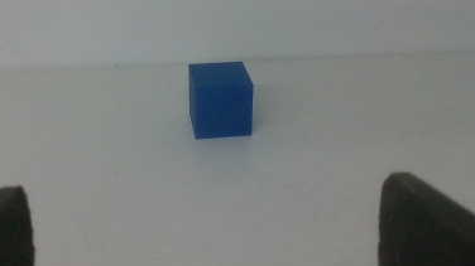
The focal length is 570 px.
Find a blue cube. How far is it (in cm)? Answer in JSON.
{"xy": [221, 86], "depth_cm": 48.2}
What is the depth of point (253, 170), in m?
0.460
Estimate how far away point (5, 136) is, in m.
0.524
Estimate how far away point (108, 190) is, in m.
0.441
